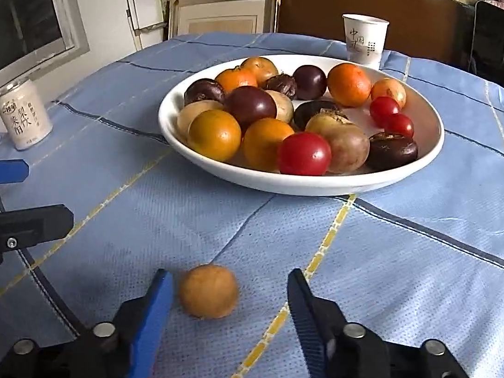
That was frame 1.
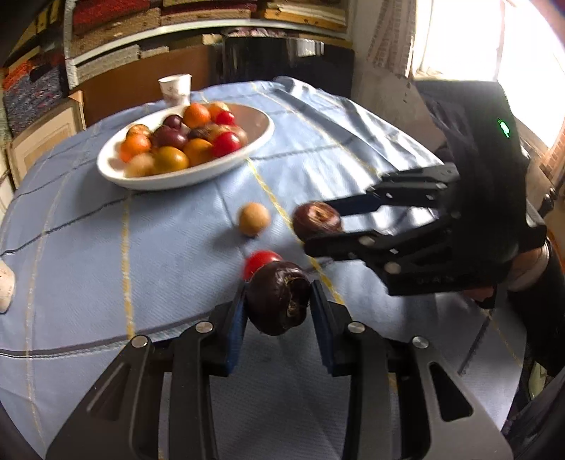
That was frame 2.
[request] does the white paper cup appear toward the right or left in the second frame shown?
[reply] left
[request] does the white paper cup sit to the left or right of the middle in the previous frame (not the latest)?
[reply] right
